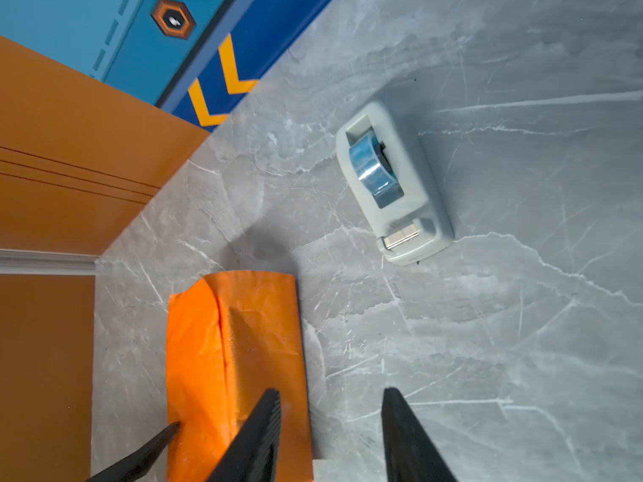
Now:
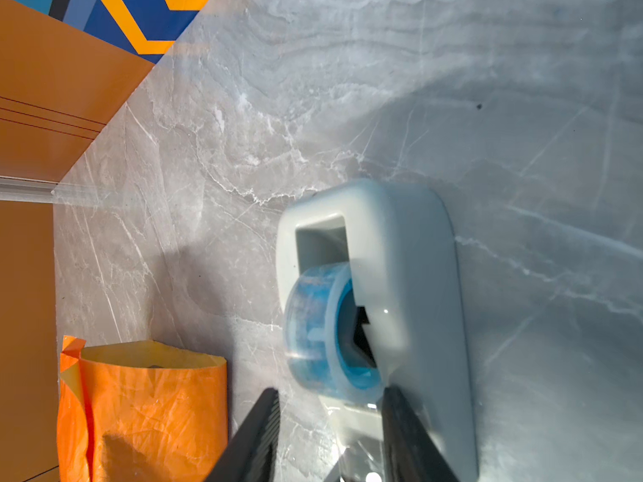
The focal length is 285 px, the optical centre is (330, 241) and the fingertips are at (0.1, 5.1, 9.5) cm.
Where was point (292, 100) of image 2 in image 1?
[322, 111]
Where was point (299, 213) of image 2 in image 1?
[346, 125]
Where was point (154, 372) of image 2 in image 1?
[255, 272]
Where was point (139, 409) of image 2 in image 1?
[248, 294]
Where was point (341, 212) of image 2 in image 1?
[366, 113]
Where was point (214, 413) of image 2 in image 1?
[291, 310]
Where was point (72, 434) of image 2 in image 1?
[198, 330]
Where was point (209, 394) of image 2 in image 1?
[288, 293]
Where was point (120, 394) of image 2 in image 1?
[236, 284]
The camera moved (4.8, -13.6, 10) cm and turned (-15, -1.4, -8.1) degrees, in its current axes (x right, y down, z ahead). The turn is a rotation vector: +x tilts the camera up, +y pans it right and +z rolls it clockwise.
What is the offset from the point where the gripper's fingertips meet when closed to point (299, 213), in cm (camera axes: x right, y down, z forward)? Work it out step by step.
In image 1: (346, 125)
Lens distortion: small, but non-square pixels can throw off triangulation
Depth ≈ 10.4 cm
Right of the camera = (x − centre x) × depth / focal length = (299 − 330) × 10.4 / 285 = -1.1 cm
Down from the camera = (y − centre y) × depth / focal length = (213 − 241) × 10.4 / 285 = -1.0 cm
Offset = (right, down, depth) − fingertips = (-1.1, -1.0, 10.4) − (0.1, 5.1, 9.5) = (-1.2, -6.1, 0.9) cm
Between the fingers? no
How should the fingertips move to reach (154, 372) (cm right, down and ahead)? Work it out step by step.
In image 1: (255, 272)
Lens distortion: small
With the camera's turn undone = (255, 272) rotated by (15, 1.4, 8.1) degrees = (263, 187)
Shift in y = 187 − 372 = -185 px
Pixels from centre = 187 − 241 = -54 px
Depth = (focal length × move down − pixels from centre × move ahead) / shift = (285 × (-13.6) − (-54) × 10) / (-185) = (-3876 − (-540)) / (-185) = -3336 / (-185) = 18.0 cm
Right of the camera ≈ -11.0 cm
Down from the camera ≈ 7.8 cm
Offset = (right, down, depth) − fingertips = (-11.0, 7.8, 18.0) − (0.1, 5.1, 9.5) = (-11.1, 2.7, 8.5) cm
Between the fingers? no
